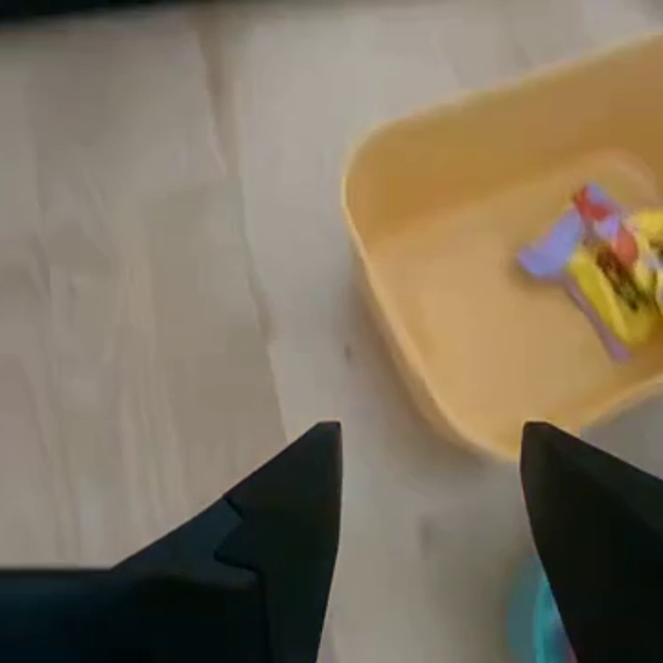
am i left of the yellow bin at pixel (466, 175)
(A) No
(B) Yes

(B)

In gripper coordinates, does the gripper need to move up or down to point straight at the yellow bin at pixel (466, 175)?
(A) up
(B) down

(A)

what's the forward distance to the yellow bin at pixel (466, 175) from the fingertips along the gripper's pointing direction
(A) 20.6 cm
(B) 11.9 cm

(A)

